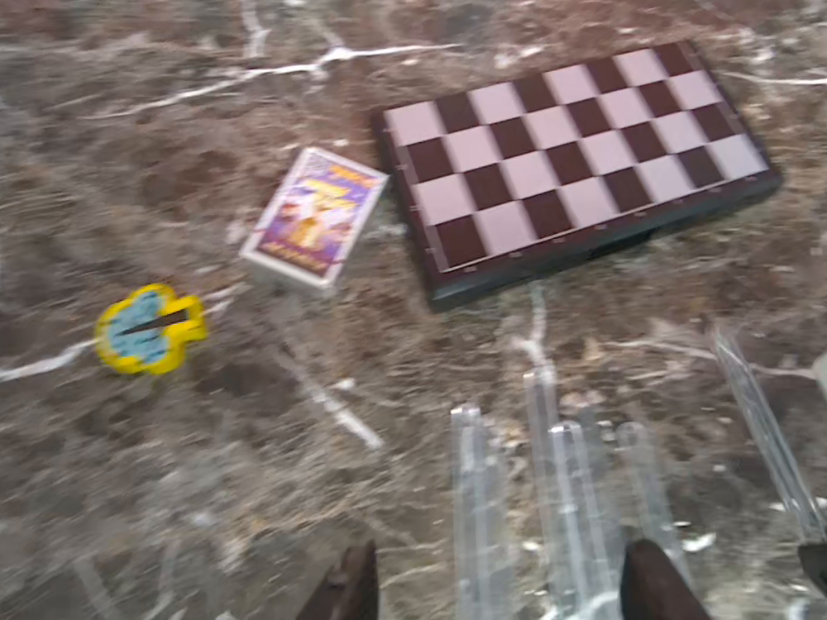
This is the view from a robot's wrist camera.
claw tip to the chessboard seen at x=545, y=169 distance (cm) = 32.1
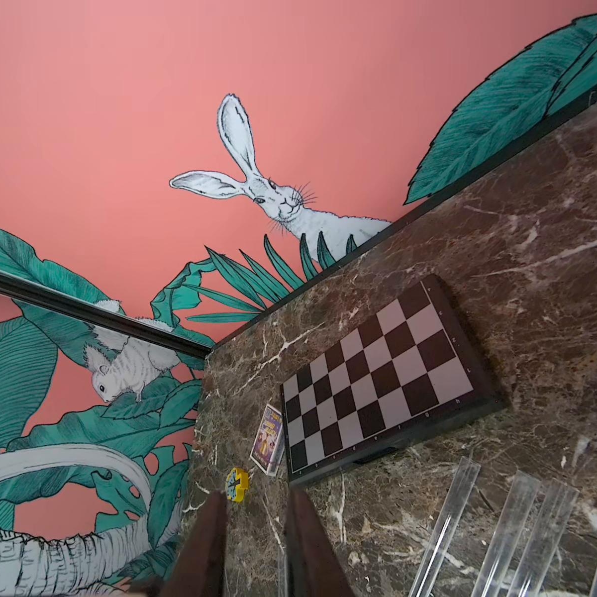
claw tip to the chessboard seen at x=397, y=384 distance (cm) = 31.2
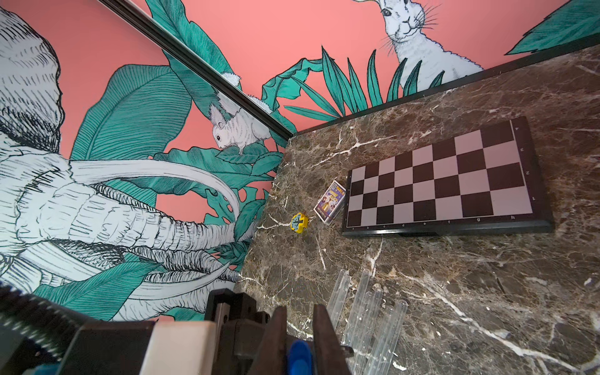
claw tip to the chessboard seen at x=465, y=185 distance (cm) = 32.2
